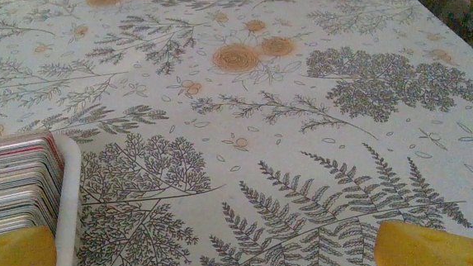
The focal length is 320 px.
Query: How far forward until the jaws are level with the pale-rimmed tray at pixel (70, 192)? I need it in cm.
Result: Still 4.9 cm.
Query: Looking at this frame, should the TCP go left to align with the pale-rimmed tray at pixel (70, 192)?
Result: Yes.
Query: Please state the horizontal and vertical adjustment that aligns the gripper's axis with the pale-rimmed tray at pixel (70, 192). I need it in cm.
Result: Shift 6.5 cm to the left and 2.0 cm down.
